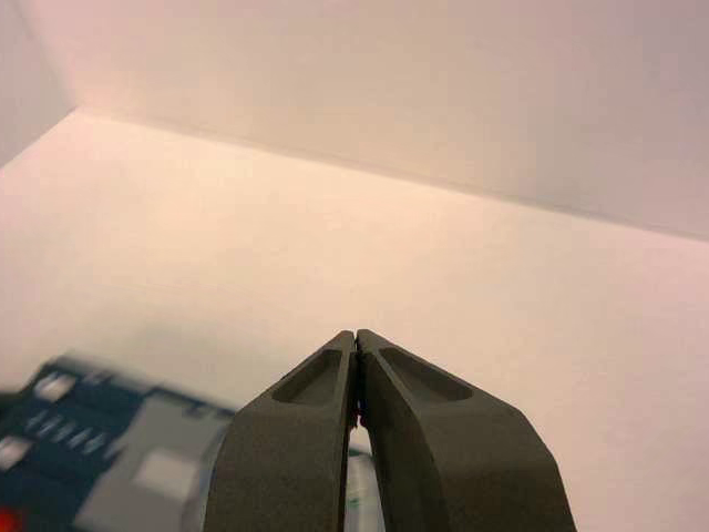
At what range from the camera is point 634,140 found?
0.489 m

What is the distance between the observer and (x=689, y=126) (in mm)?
462

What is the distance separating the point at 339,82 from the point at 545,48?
22.9cm

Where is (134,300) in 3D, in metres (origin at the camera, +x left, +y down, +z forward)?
(0.255, 0.041, 0.532)

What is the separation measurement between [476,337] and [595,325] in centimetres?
11.9

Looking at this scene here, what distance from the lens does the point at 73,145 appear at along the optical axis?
2.429 feet

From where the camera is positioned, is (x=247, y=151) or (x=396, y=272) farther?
(x=247, y=151)

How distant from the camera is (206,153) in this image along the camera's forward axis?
0.703 m

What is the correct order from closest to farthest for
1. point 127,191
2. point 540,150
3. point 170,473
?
point 170,473
point 540,150
point 127,191

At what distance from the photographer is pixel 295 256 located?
0.562m

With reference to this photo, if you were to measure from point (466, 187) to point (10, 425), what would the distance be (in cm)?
53.7

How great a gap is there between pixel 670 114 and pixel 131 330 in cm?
58.7

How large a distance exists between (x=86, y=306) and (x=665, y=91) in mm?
639

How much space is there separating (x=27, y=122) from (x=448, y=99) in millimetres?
668

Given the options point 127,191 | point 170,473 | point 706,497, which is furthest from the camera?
point 127,191

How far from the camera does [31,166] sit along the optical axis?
0.710 meters

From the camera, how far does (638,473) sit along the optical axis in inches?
15.52

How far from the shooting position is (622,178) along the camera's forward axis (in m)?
0.525

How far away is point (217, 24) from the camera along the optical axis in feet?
1.869

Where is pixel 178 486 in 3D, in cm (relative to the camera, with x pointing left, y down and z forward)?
(12.3, 15.5, 32.2)

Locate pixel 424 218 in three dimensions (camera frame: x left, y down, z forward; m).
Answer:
(-0.086, -0.058, 0.590)

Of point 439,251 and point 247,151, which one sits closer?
point 439,251
